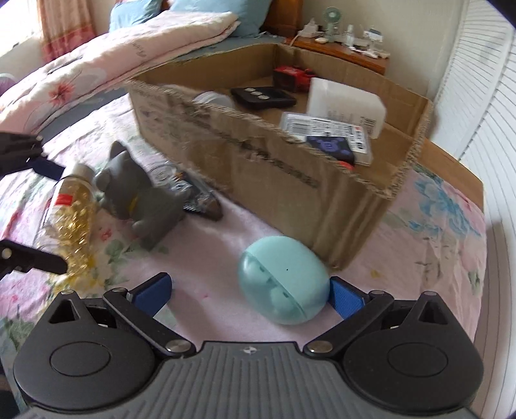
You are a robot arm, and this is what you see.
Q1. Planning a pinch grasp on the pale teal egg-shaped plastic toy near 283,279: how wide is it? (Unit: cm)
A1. 5.8 cm.

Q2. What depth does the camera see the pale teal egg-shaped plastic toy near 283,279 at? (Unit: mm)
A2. 132 mm.

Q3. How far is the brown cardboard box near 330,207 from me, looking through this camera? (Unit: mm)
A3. 119 mm.

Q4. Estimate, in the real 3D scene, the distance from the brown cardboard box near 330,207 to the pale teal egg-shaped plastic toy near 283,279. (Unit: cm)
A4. 4.8 cm.

